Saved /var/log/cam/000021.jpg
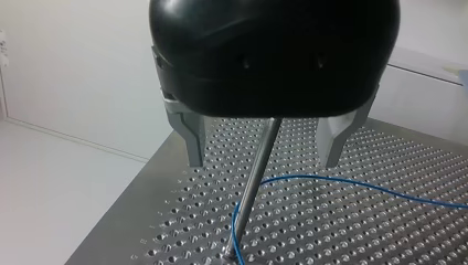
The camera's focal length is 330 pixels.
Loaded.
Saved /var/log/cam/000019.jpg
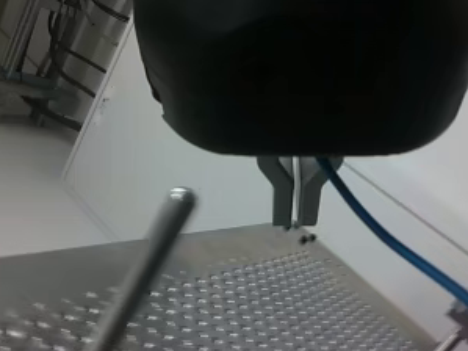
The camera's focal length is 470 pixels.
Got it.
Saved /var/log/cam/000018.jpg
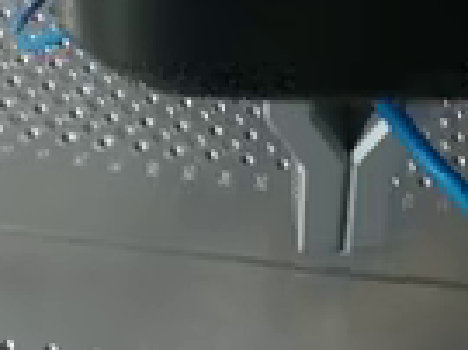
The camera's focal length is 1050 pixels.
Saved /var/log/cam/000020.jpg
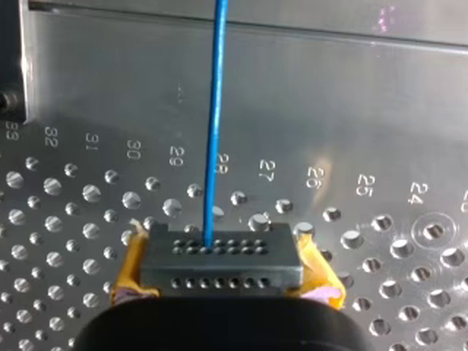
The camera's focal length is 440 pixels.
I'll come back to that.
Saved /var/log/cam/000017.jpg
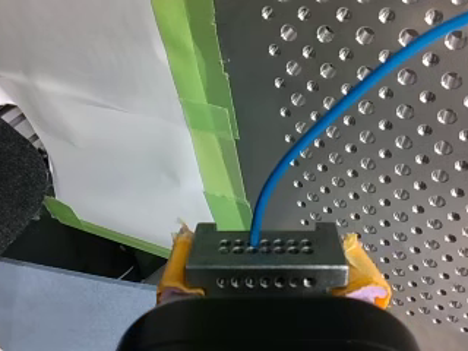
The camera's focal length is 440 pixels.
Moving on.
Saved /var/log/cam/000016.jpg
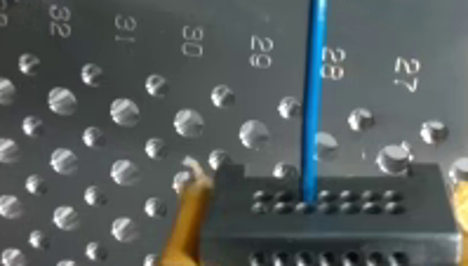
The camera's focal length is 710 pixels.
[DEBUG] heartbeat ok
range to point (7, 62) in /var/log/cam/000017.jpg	43.1 centimeters
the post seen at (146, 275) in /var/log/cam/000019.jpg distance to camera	20.2 centimeters
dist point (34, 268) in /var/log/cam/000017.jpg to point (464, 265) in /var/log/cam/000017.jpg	49.1 centimeters
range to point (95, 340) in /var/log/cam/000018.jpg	49.4 centimeters
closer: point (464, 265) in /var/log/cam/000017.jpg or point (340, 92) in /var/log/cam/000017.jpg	point (340, 92) in /var/log/cam/000017.jpg
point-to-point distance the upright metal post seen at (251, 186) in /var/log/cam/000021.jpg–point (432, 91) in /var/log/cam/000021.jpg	105.5 centimeters
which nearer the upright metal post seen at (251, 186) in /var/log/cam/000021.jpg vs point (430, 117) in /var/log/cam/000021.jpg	the upright metal post seen at (251, 186) in /var/log/cam/000021.jpg
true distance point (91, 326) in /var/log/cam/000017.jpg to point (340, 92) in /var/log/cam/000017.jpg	49.4 centimeters
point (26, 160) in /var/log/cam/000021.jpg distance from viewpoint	133.7 centimeters
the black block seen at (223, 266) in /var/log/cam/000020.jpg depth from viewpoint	10.7 centimeters
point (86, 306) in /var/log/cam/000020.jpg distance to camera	22.6 centimeters
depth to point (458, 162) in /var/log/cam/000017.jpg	23.2 centimeters
